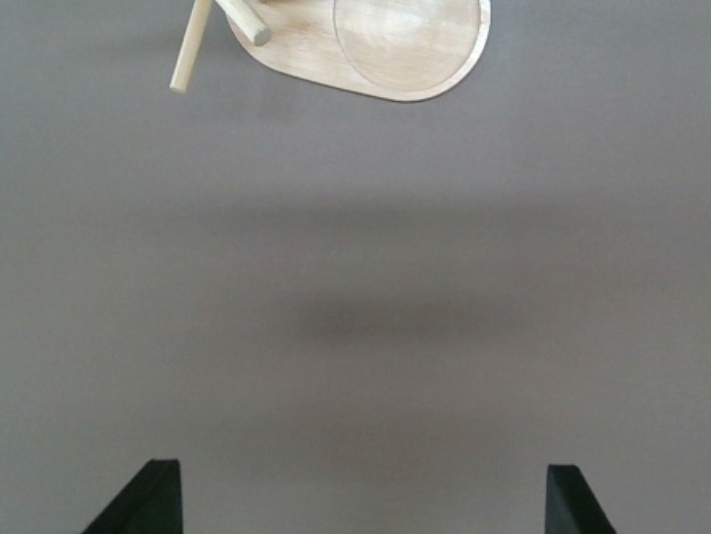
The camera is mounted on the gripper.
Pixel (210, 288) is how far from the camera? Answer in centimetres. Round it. 57 cm.
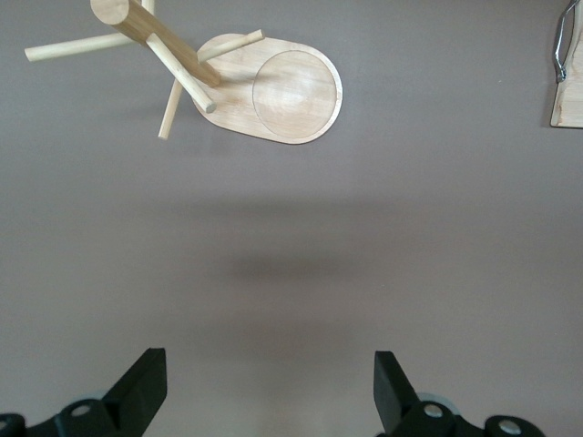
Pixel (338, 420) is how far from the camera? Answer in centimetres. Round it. 64 cm.
